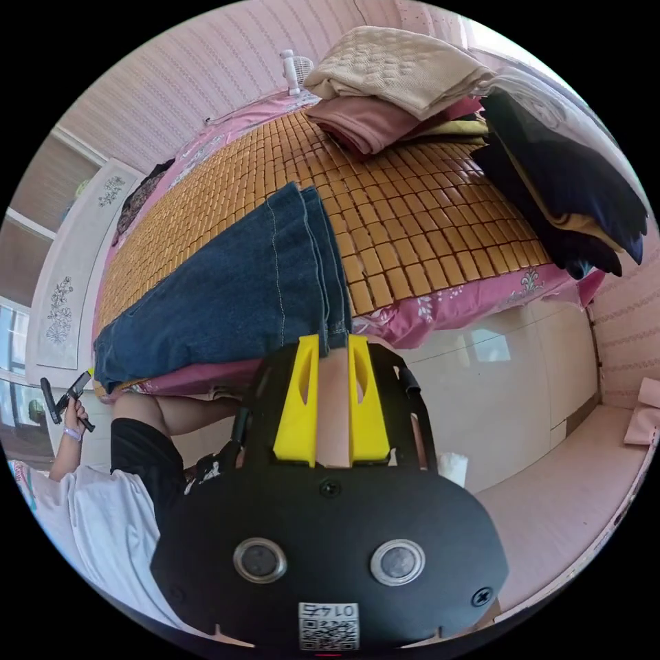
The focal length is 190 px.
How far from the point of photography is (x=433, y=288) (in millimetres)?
183

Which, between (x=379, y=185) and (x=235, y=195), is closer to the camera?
(x=379, y=185)

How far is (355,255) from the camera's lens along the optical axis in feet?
0.696

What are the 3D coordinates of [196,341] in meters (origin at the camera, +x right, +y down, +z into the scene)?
(-0.198, 0.008, 0.241)

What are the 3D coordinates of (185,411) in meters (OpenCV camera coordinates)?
(-0.436, 0.225, 0.451)

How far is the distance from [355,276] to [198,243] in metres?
0.326

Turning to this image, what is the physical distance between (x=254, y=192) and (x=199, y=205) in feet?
0.697

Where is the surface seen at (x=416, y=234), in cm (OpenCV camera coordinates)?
(9.9, -12.0, 19.6)

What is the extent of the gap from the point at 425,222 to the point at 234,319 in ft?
0.873

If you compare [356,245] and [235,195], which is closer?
[356,245]

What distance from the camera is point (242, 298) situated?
22.4cm

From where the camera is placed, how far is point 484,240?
0.565 ft

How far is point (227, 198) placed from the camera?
30.9 centimetres

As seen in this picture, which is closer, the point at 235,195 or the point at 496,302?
the point at 496,302

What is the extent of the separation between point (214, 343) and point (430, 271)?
279mm

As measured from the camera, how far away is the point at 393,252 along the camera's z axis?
0.200m

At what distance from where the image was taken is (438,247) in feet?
0.613

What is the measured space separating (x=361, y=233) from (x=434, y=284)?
0.349ft

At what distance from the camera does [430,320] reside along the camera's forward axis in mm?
213

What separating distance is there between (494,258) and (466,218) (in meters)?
0.062

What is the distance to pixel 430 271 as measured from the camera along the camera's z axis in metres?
0.186
